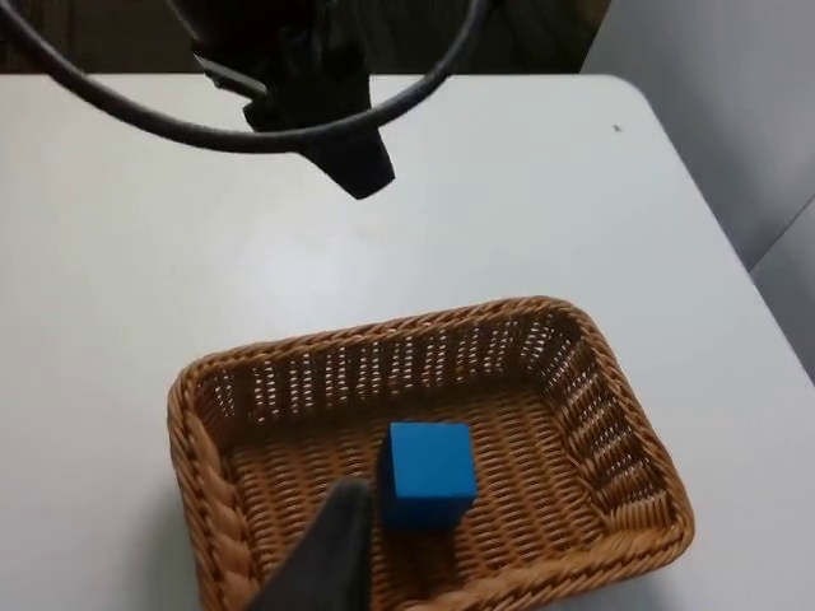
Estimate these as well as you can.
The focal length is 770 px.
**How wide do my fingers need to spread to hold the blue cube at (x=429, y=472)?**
I'd say 6.4 cm.

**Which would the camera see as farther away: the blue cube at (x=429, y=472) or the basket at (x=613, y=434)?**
The basket, by depth.

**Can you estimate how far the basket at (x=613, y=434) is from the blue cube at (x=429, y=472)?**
approx 14.8 cm

